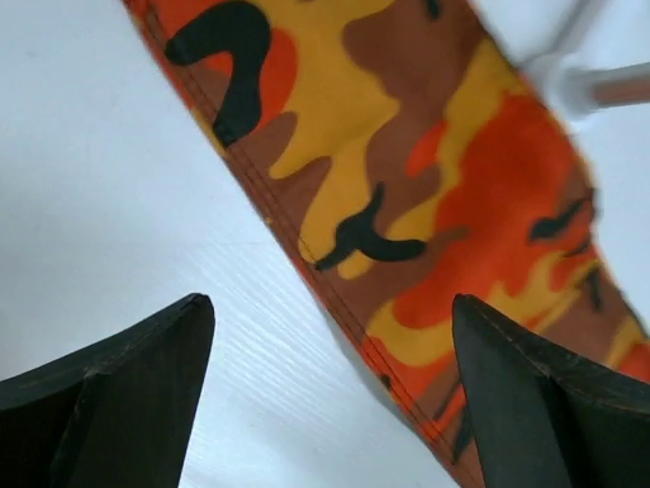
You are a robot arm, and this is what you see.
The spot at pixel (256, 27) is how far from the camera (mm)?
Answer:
276 millimeters
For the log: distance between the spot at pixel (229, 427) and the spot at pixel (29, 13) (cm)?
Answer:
24.3 centimeters
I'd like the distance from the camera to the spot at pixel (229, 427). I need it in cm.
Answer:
30.1 centimeters
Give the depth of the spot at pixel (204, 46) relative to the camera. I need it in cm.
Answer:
26.7 centimeters
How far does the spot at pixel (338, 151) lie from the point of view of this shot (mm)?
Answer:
300 millimeters
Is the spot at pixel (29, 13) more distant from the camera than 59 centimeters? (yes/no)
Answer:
no
